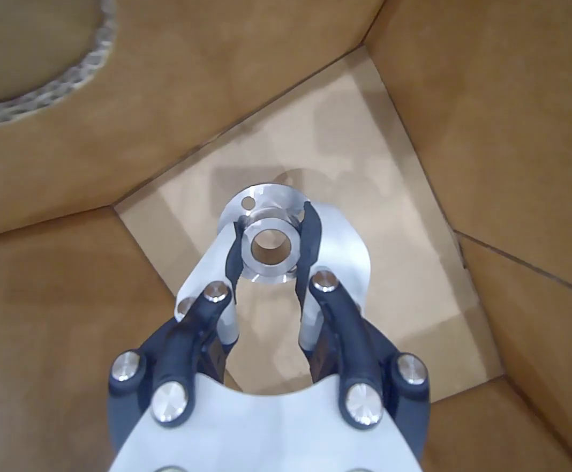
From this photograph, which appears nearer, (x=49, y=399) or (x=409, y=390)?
(x=409, y=390)

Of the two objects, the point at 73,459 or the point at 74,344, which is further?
the point at 74,344

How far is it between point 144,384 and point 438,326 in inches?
8.69

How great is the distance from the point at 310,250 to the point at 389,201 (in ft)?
0.353

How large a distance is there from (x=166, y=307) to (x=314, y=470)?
0.561ft

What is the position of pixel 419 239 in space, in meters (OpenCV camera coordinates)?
(0.099, 0.003, 0.192)

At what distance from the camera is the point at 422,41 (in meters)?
0.114

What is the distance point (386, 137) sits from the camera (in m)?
0.173

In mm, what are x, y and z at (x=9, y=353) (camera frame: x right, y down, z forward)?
(-115, 50, 94)

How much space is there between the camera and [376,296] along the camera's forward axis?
8.09 inches

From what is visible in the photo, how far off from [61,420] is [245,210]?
4.80 inches

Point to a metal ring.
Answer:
(264, 266)

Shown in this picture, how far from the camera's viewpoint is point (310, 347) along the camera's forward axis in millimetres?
90

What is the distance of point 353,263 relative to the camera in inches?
3.83

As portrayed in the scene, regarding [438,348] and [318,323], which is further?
[438,348]

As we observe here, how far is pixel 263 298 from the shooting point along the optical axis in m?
0.211

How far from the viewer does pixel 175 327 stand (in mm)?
74

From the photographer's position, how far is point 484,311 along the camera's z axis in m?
0.206
